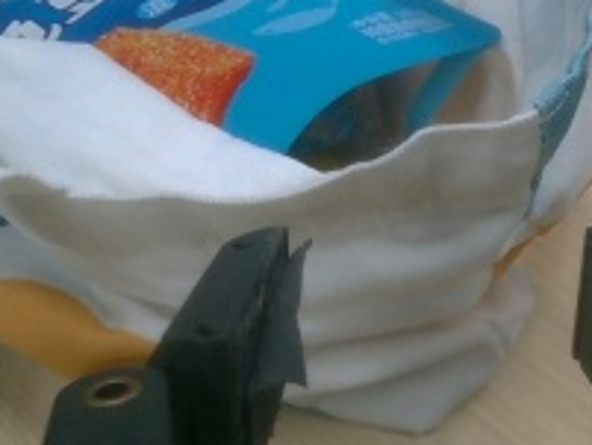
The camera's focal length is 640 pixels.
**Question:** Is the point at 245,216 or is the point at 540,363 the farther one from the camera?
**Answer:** point at 540,363

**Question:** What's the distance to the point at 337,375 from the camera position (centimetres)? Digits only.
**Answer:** 19.6

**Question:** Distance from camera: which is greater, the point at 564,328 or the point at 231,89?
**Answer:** point at 564,328

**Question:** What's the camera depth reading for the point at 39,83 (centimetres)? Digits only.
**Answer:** 20.8

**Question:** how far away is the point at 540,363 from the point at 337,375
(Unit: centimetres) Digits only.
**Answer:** 9.1

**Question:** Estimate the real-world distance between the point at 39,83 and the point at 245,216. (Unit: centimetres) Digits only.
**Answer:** 10.0

